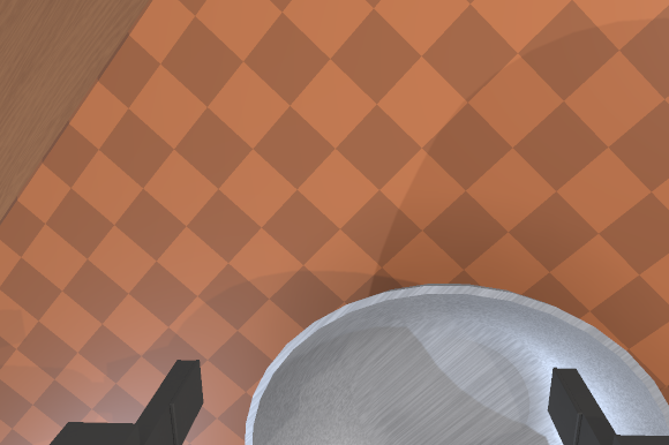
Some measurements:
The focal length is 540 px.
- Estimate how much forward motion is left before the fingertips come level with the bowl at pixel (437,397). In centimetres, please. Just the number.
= 7.8
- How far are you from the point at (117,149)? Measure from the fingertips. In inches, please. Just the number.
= 6.0
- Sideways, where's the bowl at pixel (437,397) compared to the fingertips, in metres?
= right 0.028
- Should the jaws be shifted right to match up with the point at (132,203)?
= Nope.
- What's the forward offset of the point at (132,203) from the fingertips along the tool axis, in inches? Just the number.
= 3.7
